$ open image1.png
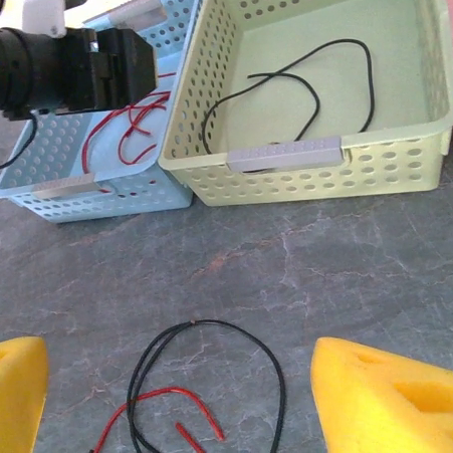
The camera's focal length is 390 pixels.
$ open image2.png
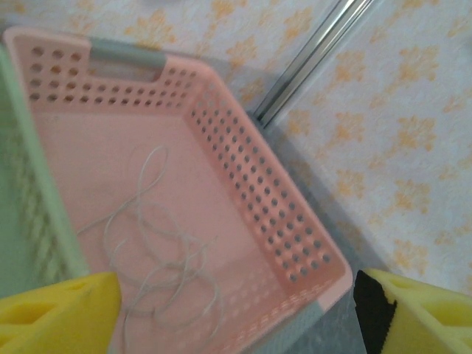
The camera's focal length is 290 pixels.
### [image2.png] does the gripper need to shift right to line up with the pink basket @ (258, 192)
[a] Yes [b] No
[a]

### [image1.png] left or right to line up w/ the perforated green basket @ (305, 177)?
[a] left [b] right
[b]

